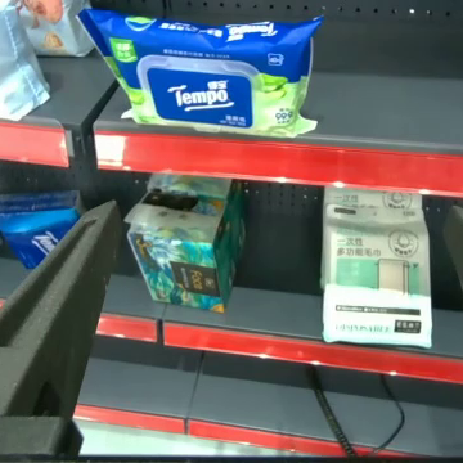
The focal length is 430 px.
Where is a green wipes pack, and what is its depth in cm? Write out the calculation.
Location: (210, 77)
Edge pixels: (112, 70), (308, 78)
Span in the image = sqrt((308 - 112)**2 + (78 - 70)**2) = 196 px
Actual span ~ 17.3 cm
Distance from the camera = focal length * actual span / span in the image = 430 * 17.3 / 196 = 38.0 cm
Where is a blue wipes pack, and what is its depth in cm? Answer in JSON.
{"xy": [36, 217], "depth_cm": 67.7}
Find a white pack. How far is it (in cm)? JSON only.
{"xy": [55, 31], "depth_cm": 48.3}
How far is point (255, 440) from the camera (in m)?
0.94
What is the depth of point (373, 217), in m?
0.71
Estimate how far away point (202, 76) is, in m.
0.35
